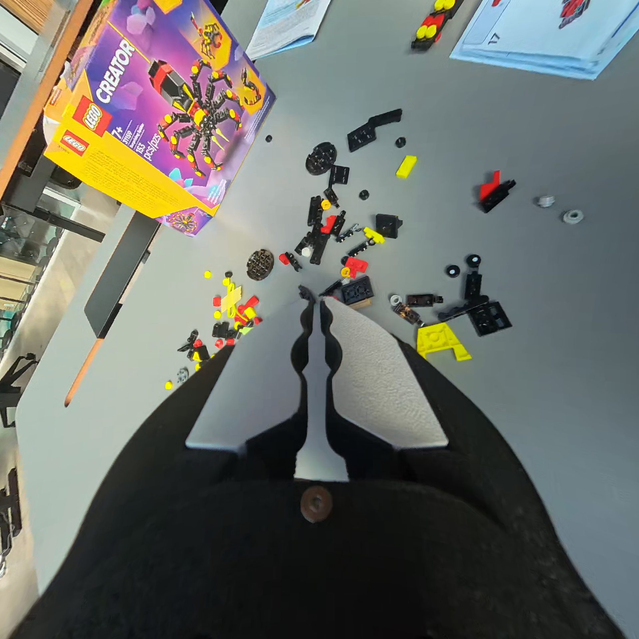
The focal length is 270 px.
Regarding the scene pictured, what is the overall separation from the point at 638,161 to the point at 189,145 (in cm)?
33.8

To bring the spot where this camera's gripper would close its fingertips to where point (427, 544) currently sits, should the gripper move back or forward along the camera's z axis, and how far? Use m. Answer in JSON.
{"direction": "back", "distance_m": 0.099}

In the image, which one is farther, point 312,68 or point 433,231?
point 312,68

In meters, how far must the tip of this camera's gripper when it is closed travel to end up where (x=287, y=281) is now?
0.106

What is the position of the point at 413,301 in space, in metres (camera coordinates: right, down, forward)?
(0.062, -0.012, 0.177)

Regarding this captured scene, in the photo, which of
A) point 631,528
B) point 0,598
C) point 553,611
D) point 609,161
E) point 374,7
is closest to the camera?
point 553,611

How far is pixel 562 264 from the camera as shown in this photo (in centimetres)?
14.6

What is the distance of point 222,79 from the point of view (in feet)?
0.868

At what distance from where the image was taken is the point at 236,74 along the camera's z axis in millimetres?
270

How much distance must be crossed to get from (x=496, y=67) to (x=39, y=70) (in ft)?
5.903

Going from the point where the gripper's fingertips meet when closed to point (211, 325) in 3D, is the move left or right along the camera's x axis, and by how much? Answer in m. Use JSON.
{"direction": "left", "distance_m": 0.113}

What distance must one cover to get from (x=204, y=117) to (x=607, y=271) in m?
0.342

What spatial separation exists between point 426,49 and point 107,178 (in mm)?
302

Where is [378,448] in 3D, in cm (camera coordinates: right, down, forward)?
(1.4, 3.1, 6.4)

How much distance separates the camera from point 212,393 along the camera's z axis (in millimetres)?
76

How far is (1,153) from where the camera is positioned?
1135 millimetres

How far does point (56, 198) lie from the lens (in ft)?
9.038

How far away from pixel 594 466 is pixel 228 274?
29.3cm

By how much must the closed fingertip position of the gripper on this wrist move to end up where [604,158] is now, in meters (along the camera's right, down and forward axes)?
(0.157, -0.079, 0.003)

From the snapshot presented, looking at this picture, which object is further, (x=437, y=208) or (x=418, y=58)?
(x=418, y=58)

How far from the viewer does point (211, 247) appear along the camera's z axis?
0.311 m

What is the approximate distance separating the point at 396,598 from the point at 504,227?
188mm

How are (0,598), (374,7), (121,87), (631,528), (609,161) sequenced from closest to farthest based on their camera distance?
(631,528), (609,161), (121,87), (374,7), (0,598)

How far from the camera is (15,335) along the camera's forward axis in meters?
3.098

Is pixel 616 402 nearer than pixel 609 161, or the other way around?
pixel 616 402

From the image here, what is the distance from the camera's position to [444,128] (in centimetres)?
19.9

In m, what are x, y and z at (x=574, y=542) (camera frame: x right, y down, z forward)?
(0.116, 0.101, 0.122)
